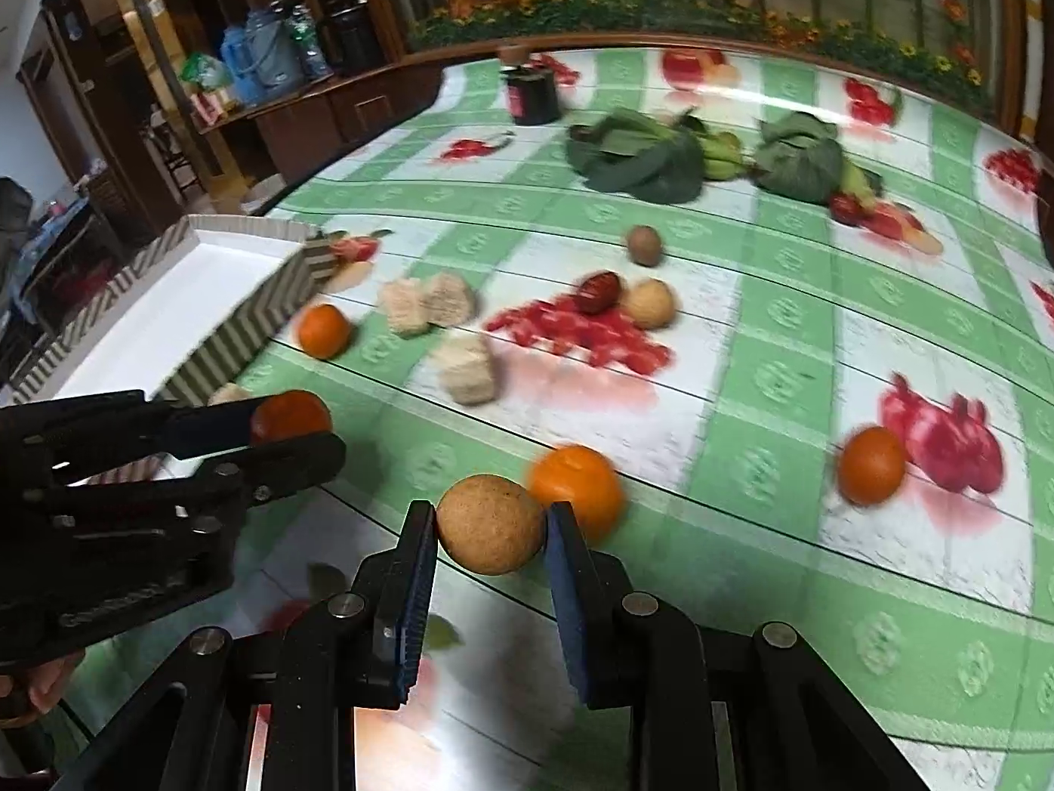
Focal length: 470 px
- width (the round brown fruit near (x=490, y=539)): 0.026 meters
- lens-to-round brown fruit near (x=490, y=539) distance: 0.103 meters
